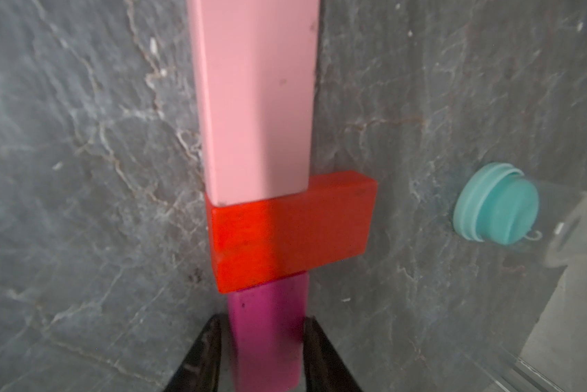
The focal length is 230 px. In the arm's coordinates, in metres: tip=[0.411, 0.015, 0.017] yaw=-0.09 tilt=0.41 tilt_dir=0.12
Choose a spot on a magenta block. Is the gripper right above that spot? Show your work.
Magenta block: pixel (268, 346)
Going straight down, the gripper lands at: (266, 328)
Gap right in the image ≈ -0.003 m
Gap up in the image ≈ 0.000 m
Image right, in the arm's axes = (cos(yaw), sin(yaw)) = (cos(-0.09), sin(-0.09)) = (0.996, -0.090)
Image up, in the arm's axes = (-sin(yaw), cos(yaw)) = (0.090, 0.996)
Move = gap right × image right + gap up × image up = -0.003 × (0.996, -0.090) + 0.000 × (0.090, 0.996) = (-0.003, 0.000) m
Goal = tip + move = (0.411, 0.015) + (-0.003, 0.000) = (0.408, 0.015) m
Length of the move = √((-0.003)² + 0.000²) = 0.003 m
Lined up (within 0.02 m)? 0.003 < 0.02, so yes
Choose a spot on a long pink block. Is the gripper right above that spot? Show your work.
Long pink block: pixel (257, 95)
Going straight down, the gripper lands at: (266, 328)
Gap right in the image ≈ -0.006 m
Gap up in the image ≈ 0.082 m
Image right, in the arm's axes = (cos(yaw), sin(yaw)) = (cos(-0.09), sin(-0.09)) = (0.996, -0.090)
Image up, in the arm's axes = (-sin(yaw), cos(yaw)) = (0.090, 0.996)
Move = gap right × image right + gap up × image up = -0.006 × (0.996, -0.090) + 0.082 × (0.090, 0.996) = (0.001, 0.082) m
Goal = tip + move = (0.411, 0.015) + (0.001, 0.082) = (0.412, 0.097) m
Length of the move = √(0.001² + 0.082²) = 0.082 m
Lined up (within 0.02 m)? 0.082 ≥ 0.02, so no
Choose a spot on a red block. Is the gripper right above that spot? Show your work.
Red block: pixel (290, 236)
Going straight down, the gripper lands at: (266, 328)
Gap right in the image ≈ 0.004 m
Gap up in the image ≈ 0.044 m
Image right, in the arm's axes = (cos(yaw), sin(yaw)) = (cos(-0.09), sin(-0.09)) = (0.996, -0.090)
Image up, in the arm's axes = (-sin(yaw), cos(yaw)) = (0.090, 0.996)
Move = gap right × image right + gap up × image up = 0.004 × (0.996, -0.090) + 0.044 × (0.090, 0.996) = (0.008, 0.043) m
Goal = tip + move = (0.411, 0.015) + (0.008, 0.043) = (0.419, 0.058) m
Length of the move = √(0.008² + 0.043²) = 0.044 m
Lined up (within 0.02 m)? 0.044 ≥ 0.02, so no
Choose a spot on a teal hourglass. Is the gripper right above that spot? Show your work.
Teal hourglass: pixel (497, 211)
Going straight down, the gripper lands at: (266, 328)
Gap right in the image ≈ 0.122 m
Gap up in the image ≈ 0.033 m
Image right, in the arm's axes = (cos(yaw), sin(yaw)) = (cos(-0.09), sin(-0.09)) = (0.996, -0.090)
Image up, in the arm's axes = (-sin(yaw), cos(yaw)) = (0.090, 0.996)
Move = gap right × image right + gap up × image up = 0.122 × (0.996, -0.090) + 0.033 × (0.090, 0.996) = (0.124, 0.022) m
Goal = tip + move = (0.411, 0.015) + (0.124, 0.022) = (0.535, 0.037) m
Length of the move = √(0.124² + 0.022²) = 0.126 m
Lined up (within 0.02 m)? 0.126 ≥ 0.02, so no
